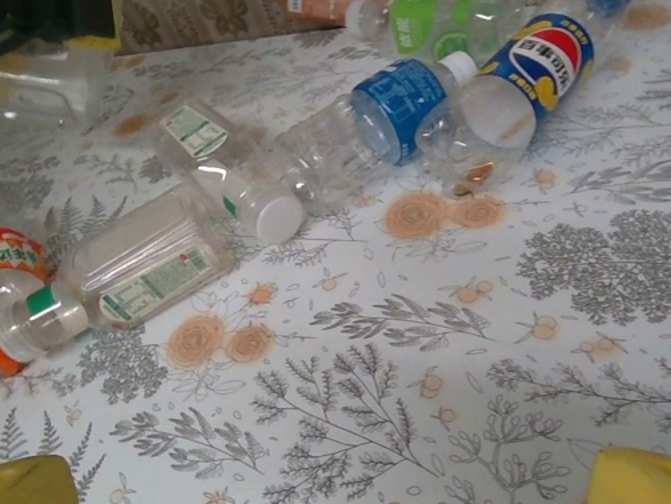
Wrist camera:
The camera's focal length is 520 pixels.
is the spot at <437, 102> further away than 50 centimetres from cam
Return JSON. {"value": false}
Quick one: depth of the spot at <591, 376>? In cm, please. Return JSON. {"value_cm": 25.7}
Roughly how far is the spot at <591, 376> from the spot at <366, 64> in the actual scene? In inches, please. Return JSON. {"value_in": 14.3}
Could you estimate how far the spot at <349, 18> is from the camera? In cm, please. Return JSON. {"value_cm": 50.3}
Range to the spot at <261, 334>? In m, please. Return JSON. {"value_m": 0.333}
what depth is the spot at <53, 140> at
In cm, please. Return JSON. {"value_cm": 60.3}
